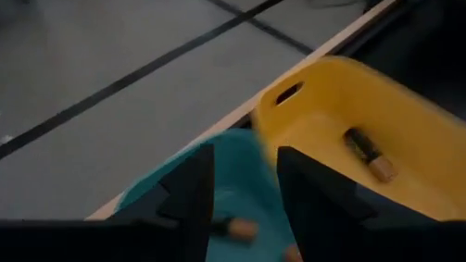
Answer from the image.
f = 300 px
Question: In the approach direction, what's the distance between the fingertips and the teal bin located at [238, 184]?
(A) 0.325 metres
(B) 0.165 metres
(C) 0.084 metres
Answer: C

